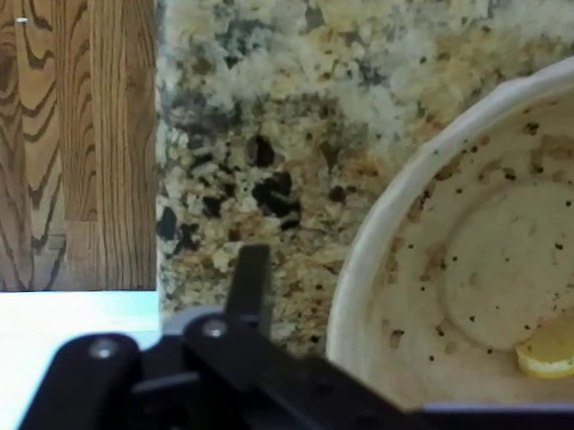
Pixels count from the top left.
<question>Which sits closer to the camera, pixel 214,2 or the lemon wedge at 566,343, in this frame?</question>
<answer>pixel 214,2</answer>
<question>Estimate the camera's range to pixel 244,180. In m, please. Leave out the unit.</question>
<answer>0.249</answer>
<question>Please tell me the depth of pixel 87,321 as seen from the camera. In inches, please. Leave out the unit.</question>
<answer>46.0</answer>
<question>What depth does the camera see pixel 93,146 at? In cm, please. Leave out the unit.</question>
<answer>114.6</answer>
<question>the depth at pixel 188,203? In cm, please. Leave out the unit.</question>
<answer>25.0</answer>
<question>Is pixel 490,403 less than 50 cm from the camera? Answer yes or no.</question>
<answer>Yes.</answer>
